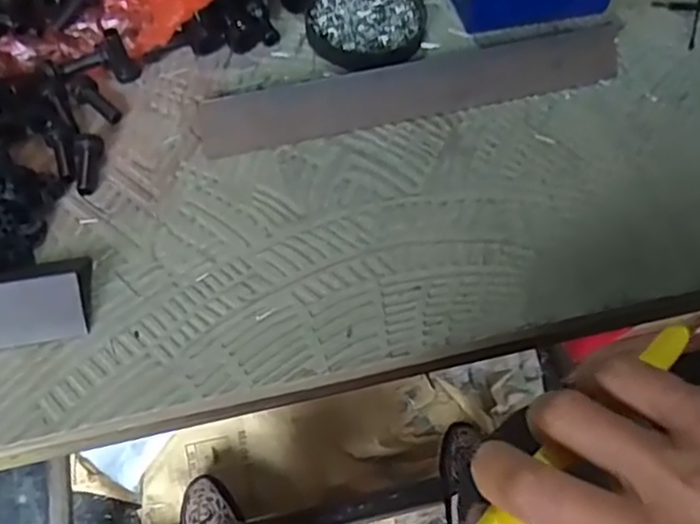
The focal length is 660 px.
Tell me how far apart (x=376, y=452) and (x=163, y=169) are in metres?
0.75

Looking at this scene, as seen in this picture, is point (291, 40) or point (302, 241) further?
point (291, 40)

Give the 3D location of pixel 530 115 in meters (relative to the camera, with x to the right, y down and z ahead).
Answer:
(0.120, -0.098, 0.451)

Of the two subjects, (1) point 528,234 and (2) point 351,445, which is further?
(2) point 351,445

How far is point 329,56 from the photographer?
0.47m

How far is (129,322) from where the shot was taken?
1.161 ft

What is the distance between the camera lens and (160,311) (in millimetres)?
359

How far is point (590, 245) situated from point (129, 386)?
0.27 metres

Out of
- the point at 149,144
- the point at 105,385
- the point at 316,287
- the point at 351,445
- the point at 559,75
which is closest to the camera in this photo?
the point at 105,385

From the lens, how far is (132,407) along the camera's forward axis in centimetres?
33.0

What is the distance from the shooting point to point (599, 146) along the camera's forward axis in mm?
441

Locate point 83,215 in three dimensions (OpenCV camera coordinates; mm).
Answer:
(-161, -28, 391)

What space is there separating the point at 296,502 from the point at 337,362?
0.71 meters

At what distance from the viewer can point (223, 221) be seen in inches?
15.46

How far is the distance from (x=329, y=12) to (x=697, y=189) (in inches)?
10.85

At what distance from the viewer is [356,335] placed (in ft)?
1.17

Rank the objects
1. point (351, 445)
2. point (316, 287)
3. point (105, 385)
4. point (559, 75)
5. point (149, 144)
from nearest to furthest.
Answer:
1. point (105, 385)
2. point (316, 287)
3. point (149, 144)
4. point (559, 75)
5. point (351, 445)

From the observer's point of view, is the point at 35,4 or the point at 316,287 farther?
the point at 35,4

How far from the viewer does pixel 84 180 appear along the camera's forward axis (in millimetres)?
395

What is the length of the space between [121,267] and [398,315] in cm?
16.0

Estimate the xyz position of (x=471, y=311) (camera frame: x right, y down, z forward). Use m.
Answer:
(0.066, 0.028, 0.368)

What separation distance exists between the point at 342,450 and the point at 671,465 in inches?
34.19

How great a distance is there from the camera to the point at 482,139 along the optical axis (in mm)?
437
